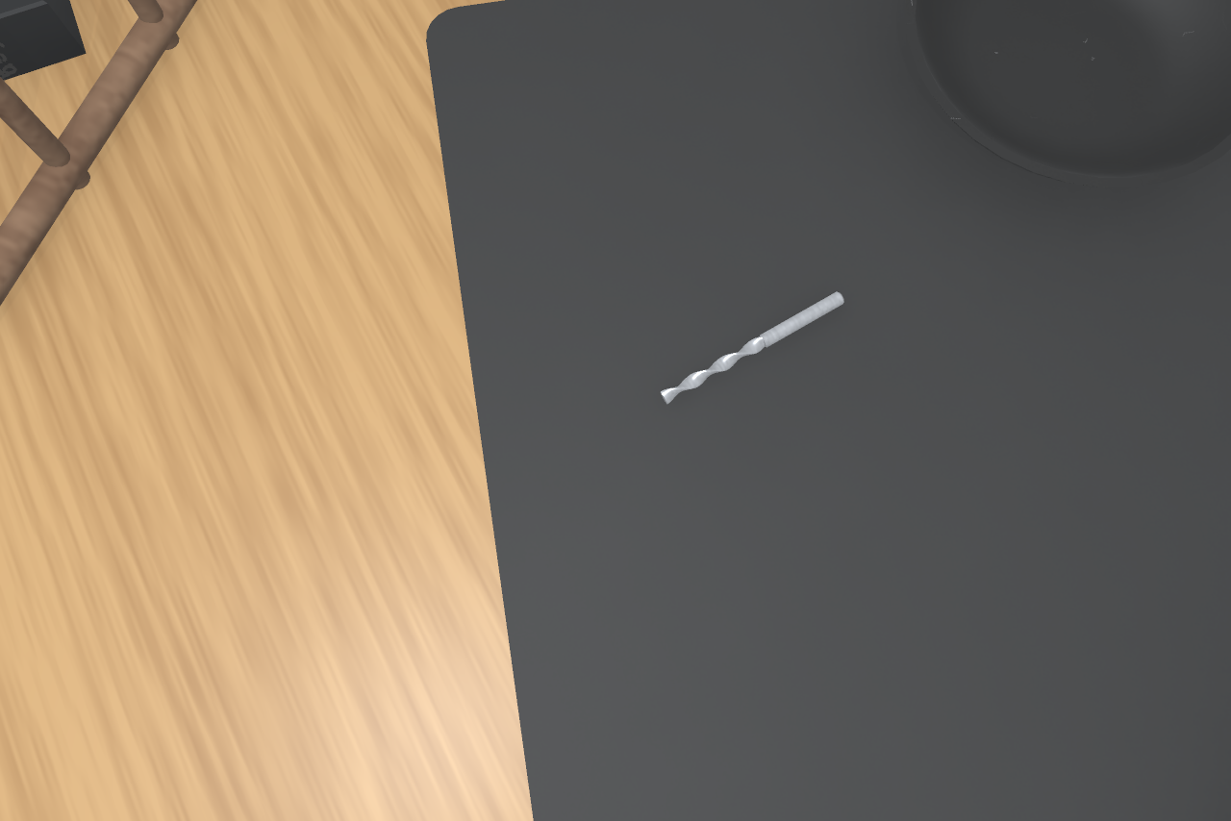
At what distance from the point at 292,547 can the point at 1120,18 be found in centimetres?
28.2

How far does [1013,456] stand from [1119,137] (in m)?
0.10

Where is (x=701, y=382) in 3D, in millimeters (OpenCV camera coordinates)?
(23, -7, 258)

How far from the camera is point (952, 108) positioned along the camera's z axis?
26.5 cm

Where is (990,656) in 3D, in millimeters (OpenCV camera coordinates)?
(91, 60, 238)

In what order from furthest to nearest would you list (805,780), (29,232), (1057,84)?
(1057,84) > (29,232) > (805,780)

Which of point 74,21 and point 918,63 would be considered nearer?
point 918,63

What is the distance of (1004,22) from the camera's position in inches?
11.52

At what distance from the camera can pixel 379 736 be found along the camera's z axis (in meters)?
0.23

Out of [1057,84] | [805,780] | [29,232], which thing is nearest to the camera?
[805,780]

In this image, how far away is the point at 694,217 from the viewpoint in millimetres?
276

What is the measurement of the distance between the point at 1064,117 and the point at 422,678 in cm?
23.5

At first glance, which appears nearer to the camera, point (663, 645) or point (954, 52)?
point (663, 645)

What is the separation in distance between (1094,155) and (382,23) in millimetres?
212

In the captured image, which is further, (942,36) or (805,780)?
(942,36)

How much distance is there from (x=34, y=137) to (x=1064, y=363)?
27.8 cm

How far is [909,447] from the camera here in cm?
25.5

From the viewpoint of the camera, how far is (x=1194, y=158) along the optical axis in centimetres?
26.2

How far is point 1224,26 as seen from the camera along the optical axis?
0.28 m

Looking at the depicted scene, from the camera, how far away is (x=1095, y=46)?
29.0 cm

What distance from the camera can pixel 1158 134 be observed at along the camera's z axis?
0.28 m

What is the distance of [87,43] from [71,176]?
0.05m

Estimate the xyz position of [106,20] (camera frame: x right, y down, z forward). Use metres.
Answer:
(-0.154, -0.118, 0.297)
